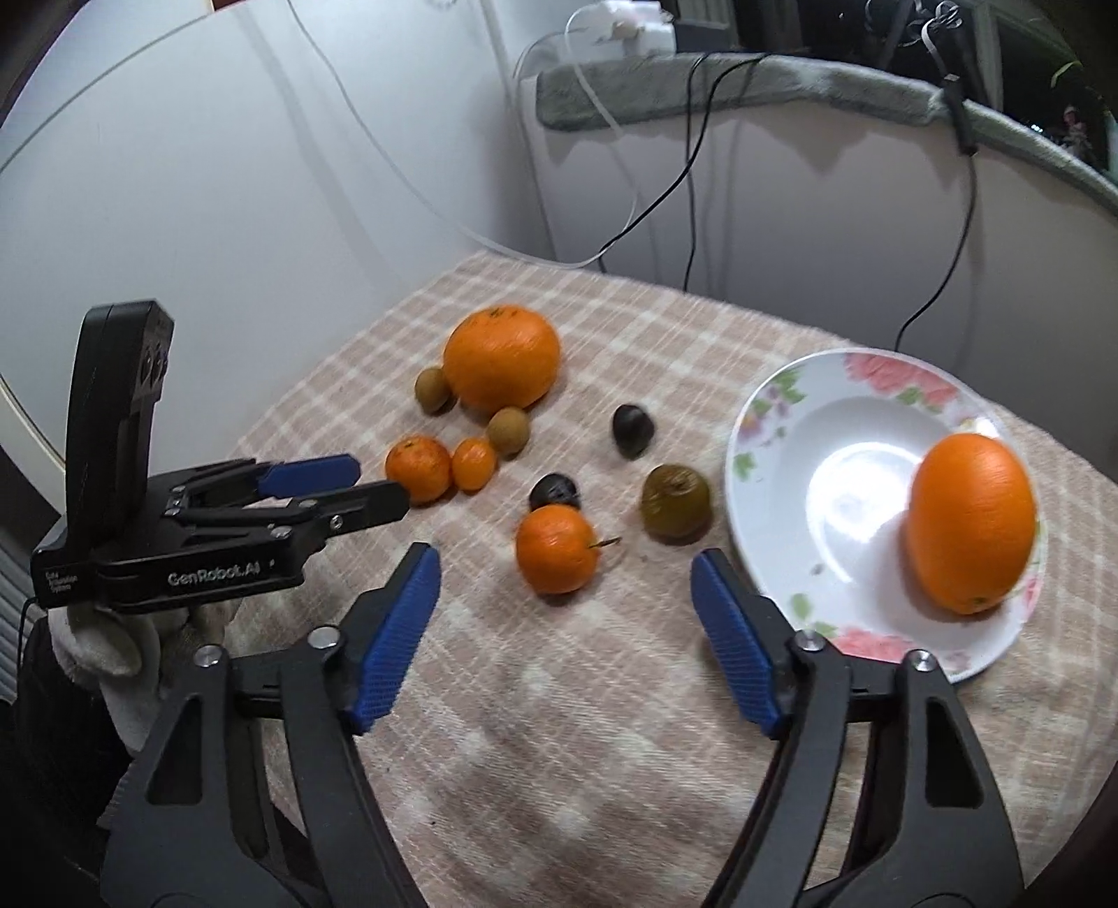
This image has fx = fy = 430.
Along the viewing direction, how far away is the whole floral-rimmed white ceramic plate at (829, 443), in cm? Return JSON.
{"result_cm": 19.2}

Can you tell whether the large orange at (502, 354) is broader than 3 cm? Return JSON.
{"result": true}

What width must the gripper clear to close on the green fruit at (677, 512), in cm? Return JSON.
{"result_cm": 3.1}

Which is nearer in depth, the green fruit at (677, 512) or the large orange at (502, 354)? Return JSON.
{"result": "green fruit"}

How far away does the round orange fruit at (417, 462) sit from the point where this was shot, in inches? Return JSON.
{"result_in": 8.6}

